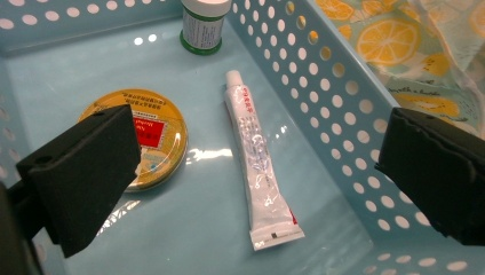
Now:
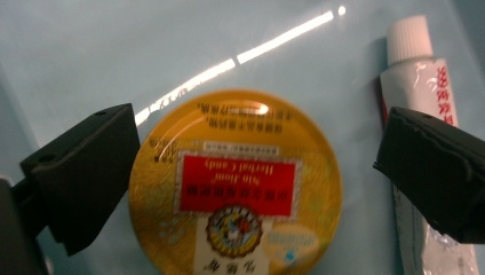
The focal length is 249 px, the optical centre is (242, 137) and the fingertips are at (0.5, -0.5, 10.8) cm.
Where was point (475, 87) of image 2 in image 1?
[278, 106]
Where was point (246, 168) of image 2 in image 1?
[139, 122]
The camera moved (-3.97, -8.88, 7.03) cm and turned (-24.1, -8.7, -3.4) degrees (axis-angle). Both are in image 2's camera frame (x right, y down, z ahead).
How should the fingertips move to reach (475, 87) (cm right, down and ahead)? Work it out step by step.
In image 1: (278, 106)
Lens distortion: small
Corrected for the turn = (278, 106) rotated by (24.1, 8.7, 3.4) degrees = (333, -14)
Disparity in x = 333 − 475 = -142 px
Pixels from centre = 333 − 242 = 91 px
Depth = (focal length × move right − pixels from centre × move ahead) ÷ disparity = (249 × (-3.97) − 91 × 7.03) ÷ (-142) = (-988.53 − 639.73) ÷ (-142) = -1628.26 ÷ (-142) = 11.5 cm
Right of the camera = (x − centre x) × depth ÷ focal length = (475 − 242) × 11.5 ÷ 249 = 10.8 cm
Down from the camera = (y − centre y) × depth ÷ focal length = (87 − 137) × 11.5 ÷ 249 = -2.3 cm
Offset = (right, down, depth) − fingertips = (10.8, -2.3, 11.5) − (0.5, -0.5, 10.8) = (10.3, -1.8, 0.7) cm
Is that point where the fingertips would close? no
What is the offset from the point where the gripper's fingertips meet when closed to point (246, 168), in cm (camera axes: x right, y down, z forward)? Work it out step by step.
In image 1: (139, 122)
Lens distortion: small
Corrected for the turn = (139, 122) rotated by (24.1, 8.7, 3.4) degrees = (176, 5)
Disparity in y = 5 − 168 = -163 px
Pixels from centre = 5 − 137 = -132 px
Depth = (focal length × move down − pixels from centre × move ahead) ÷ disparity = (249 × (-8.88) − (-132) × 7.03) ÷ (-163) = (-2211.12 − (-927.96)) ÷ (-163) = -1283.16 ÷ (-163) = 7.9 cm
Right of the camera = (x − centre x) × depth ÷ focal length = (246 − 242) × 7.9 ÷ 249 = 0.1 cm
Down from the camera = (y − centre y) × depth ÷ focal length = (168 − 137) × 7.9 ÷ 249 = 1.0 cm
Offset = (right, down, depth) − fingertips = (0.1, 1.0, 7.9) − (0.5, -0.5, 10.8) = (-0.4, 1.5, -2.9) cm
Is that point where the fingertips would close? maybe
